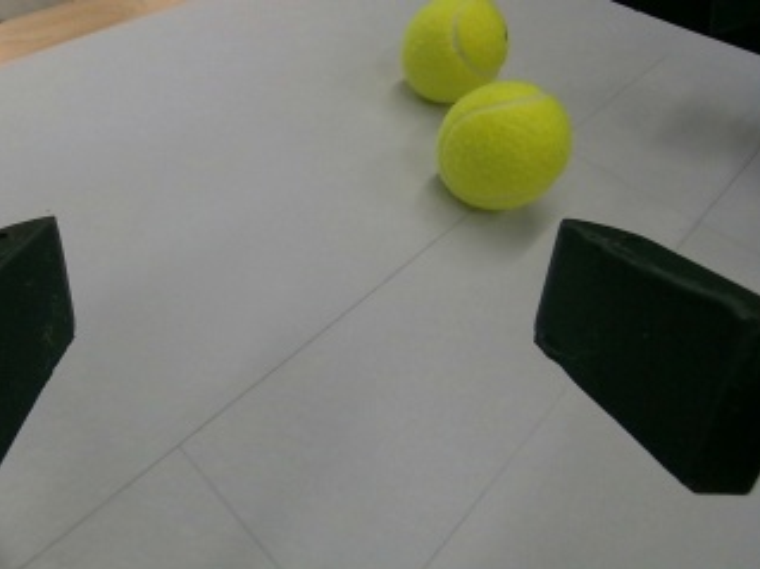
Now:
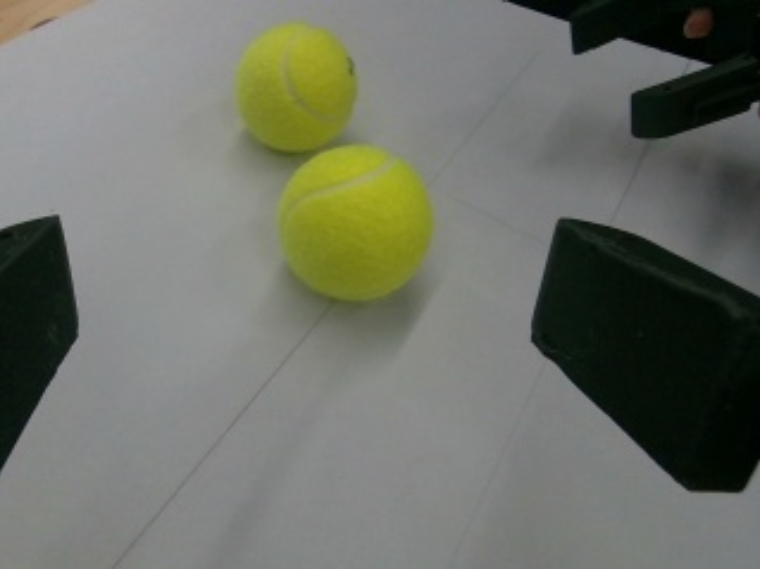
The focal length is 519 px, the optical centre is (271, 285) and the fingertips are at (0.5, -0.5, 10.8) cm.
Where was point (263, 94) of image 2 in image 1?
[430, 45]
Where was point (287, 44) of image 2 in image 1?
[457, 6]
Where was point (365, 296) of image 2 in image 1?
[503, 204]
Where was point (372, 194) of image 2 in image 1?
[530, 112]
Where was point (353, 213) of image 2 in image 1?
[512, 124]
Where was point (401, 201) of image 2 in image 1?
[551, 122]
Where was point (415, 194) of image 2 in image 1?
[562, 120]
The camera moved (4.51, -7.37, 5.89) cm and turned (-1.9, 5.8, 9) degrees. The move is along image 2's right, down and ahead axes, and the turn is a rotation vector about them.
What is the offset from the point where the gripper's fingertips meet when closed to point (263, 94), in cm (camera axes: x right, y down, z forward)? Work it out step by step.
Same point in image 1: (430, 45)
Lens distortion: small
Corrected for the turn = (430, 45) rotated by (1.9, -5.8, -9) degrees = (336, 11)
Shift in y = 11 − 94 = -83 px
Pixels from centre = 11 − 285 = -274 px
Depth = (focal length × move down − pixels from centre × move ahead) ÷ shift = (519 × (-7.37) − (-274) × 5.89) ÷ (-83) = (-3825.03 − (-1613.86)) ÷ (-83) = -2211.17 ÷ (-83) = 26.6 cm
Right of the camera = (x − centre x) × depth ÷ focal length = (263 − 271) × 26.6 ÷ 519 = -0.4 cm
Down from the camera = (y − centre y) × depth ÷ focal length = (94 − 285) × 26.6 ÷ 519 = -9.8 cm
Offset = (right, down, depth) − fingertips = (-0.4, -9.8, 26.6) − (0.5, -0.5, 10.8) = (-0.9, -9.3, 15.8) cm
Between the fingers? no
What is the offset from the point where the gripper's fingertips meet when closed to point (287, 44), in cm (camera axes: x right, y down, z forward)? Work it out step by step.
Same point in image 1: (457, 6)
Lens distortion: small
Corrected for the turn = (457, 6) rotated by (1.9, -5.8, -9) degrees = (356, -30)
Shift in y = -30 − 44 = -74 px
Pixels from centre = -30 − 285 = -315 px
Depth = (focal length × move down − pixels from centre × move ahead) ÷ shift = (519 × (-7.37) − (-315) × 5.89) ÷ (-74) = (-3825.03 − (-1855.35)) ÷ (-74) = -1969.68 ÷ (-74) = 26.6 cm
Right of the camera = (x − centre x) × depth ÷ focal length = (287 − 271) × 26.6 ÷ 519 = 0.8 cm
Down from the camera = (y − centre y) × depth ÷ focal length = (44 − 285) × 26.6 ÷ 519 = -12.4 cm
Offset = (right, down, depth) − fingertips = (0.8, -12.4, 26.6) − (0.5, -0.5, 10.8) = (0.3, -11.9, 15.8) cm
Between the fingers? no
